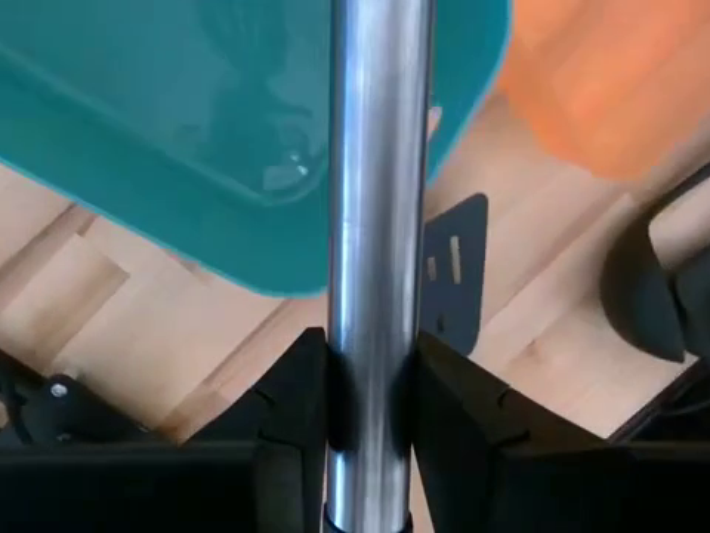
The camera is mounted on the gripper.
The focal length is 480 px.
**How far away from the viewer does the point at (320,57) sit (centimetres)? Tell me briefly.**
Roughly 31.2 cm from the viewpoint.

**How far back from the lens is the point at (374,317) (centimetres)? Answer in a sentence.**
Its depth is about 9.2 cm.

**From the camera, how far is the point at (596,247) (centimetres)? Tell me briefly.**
Around 41.2 cm.

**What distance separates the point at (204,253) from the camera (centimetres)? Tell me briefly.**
23.1 cm from the camera.

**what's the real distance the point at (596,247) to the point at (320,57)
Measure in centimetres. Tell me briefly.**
Somewhere around 27.4 cm.

